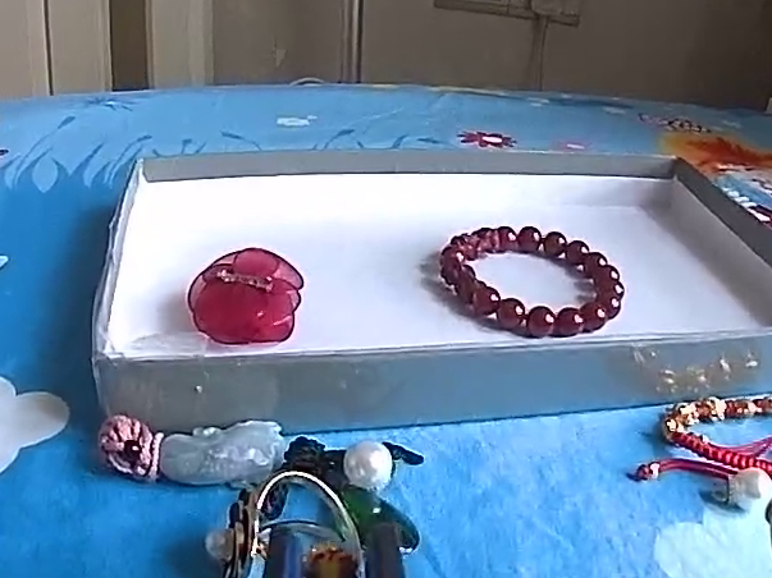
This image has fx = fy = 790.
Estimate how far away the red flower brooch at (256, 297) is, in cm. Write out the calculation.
Physical size ≈ 4.1 cm
Edge pixels: (186, 297), (302, 297)
Size in the image = 302 − 186 = 116 px
Depth = focal length × physical size / size in the image = 790 × 4.1 / 116 = 27.9 cm
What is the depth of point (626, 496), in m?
0.228
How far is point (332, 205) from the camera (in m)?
0.371
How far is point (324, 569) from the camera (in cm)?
12.1
